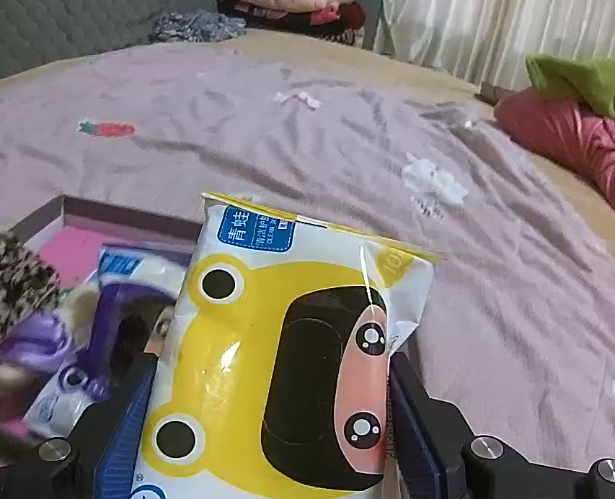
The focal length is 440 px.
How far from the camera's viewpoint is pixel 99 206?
1.178 feet

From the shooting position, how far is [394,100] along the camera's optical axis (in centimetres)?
90.2

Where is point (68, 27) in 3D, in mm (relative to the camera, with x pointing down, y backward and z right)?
(-527, -844, -555)

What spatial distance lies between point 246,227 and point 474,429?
0.723 ft

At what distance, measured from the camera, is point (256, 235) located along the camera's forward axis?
12.5 centimetres

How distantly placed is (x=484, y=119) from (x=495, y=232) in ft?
2.178

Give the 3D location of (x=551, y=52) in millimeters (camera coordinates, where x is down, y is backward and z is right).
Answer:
(-1255, -2367, 1605)

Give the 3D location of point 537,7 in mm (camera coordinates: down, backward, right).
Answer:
(-1505, -2230, 1478)

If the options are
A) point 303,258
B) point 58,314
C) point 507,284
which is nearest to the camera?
point 303,258

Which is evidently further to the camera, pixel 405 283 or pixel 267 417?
pixel 405 283

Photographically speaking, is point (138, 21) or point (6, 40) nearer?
point (6, 40)

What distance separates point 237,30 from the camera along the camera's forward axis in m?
1.429

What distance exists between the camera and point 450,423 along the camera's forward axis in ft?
0.282

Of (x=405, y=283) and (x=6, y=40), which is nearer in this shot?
(x=405, y=283)

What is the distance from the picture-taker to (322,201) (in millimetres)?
466

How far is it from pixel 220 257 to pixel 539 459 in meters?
0.256

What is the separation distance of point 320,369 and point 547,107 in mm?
1023

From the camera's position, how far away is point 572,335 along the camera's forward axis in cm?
35.9

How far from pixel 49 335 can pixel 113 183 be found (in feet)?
0.930

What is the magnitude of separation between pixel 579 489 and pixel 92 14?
1.226 metres

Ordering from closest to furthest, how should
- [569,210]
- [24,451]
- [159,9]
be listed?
[24,451] → [569,210] → [159,9]

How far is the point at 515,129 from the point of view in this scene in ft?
3.158

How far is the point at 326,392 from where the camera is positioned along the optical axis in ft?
0.329
